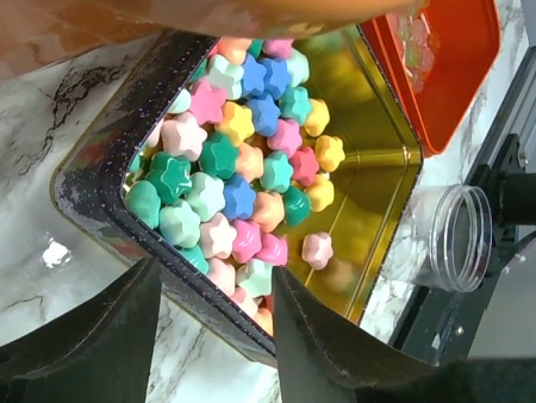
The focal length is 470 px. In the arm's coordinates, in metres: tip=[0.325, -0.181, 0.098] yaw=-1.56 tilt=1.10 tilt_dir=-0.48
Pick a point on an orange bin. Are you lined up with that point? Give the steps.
Orange bin: at (461, 12)
Going straight down, the gripper lands at: (95, 264)
Error right in the image ≈ 0.318 m
Error up in the image ≈ 0.203 m
Image right, in the arm's axes = (cos(yaw), sin(yaw)) = (cos(-1.56), sin(-1.56)) = (0.011, -1.000)
Image up, in the arm's axes = (-sin(yaw), cos(yaw)) = (1.000, 0.011)
Move = error right × image right + error up × image up = 0.318 × (0.011, -1.000) + 0.203 × (1.000, 0.011) = (0.206, -0.316) m
New position = tip + move = (0.325, -0.181) + (0.206, -0.316) = (0.531, -0.497) m
Distance to move = √(0.206² + (-0.316)²) = 0.377 m
Lined up (within 0.02 m)? 0.377 ≥ 0.02, so no
